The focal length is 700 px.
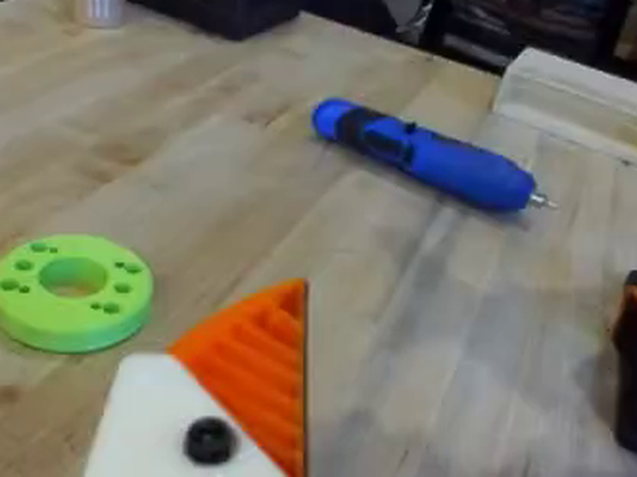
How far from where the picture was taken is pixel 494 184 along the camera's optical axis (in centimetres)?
59.6

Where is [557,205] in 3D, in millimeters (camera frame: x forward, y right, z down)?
(657, 221, -30)

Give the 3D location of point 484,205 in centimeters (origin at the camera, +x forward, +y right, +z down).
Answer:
(61.2, 14.3, -2.8)

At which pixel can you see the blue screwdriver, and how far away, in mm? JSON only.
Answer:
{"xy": [428, 154], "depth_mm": 612}

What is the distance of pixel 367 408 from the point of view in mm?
393

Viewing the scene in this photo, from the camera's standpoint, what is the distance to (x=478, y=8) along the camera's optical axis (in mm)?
1811

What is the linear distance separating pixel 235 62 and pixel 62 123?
25.5 cm

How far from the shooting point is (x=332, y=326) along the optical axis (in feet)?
1.46

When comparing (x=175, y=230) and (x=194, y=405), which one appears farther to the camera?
(x=175, y=230)

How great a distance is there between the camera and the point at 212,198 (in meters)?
0.54

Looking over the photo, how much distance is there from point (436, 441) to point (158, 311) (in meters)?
0.18

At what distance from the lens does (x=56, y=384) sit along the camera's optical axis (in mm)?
360

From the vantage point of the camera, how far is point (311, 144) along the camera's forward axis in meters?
0.66

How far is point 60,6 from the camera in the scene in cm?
82.3

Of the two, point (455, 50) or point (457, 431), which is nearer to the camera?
point (457, 431)

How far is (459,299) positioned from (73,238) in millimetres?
266

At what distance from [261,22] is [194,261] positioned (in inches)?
19.42

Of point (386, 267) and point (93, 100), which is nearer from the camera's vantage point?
point (386, 267)
